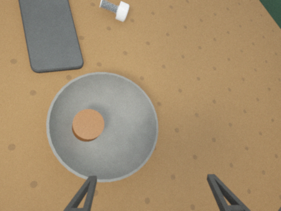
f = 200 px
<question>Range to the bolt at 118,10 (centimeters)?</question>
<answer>34.0 cm</answer>
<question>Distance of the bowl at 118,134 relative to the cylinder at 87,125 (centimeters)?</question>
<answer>5.4 cm</answer>
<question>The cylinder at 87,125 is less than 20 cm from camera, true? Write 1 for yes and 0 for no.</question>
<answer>0</answer>
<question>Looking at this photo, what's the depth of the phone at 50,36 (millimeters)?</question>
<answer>301 mm</answer>
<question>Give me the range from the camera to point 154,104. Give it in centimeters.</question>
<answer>33.7 cm</answer>
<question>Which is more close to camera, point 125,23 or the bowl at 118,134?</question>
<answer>The bowl at 118,134</answer>
